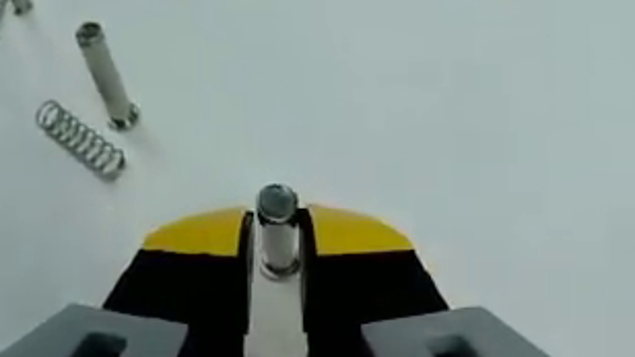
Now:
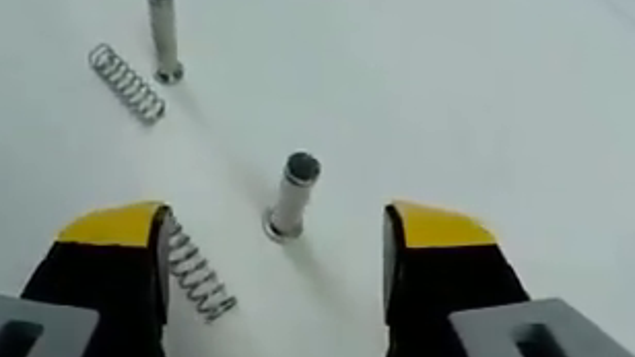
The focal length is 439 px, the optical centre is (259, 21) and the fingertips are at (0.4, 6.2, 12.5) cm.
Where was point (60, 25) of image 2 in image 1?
[6, 89]
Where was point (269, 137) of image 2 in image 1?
[241, 167]
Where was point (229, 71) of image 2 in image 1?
[186, 103]
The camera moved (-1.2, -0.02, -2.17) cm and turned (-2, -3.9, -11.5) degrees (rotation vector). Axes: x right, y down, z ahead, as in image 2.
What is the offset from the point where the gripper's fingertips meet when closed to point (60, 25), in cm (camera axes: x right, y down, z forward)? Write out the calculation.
Same point in image 1: (6, 89)
Lens distortion: too large to triangulate
Depth ≈ 25.1 cm
Right of the camera ≈ -12.2 cm
Down from the camera ≈ 0.3 cm
From the fingertips = (right, down, depth) − fingertips = (-12.2, 0.3, 25.1) − (0.4, 6.2, 12.5) = (-12.6, -5.9, 12.6) cm
Between the fingers? no
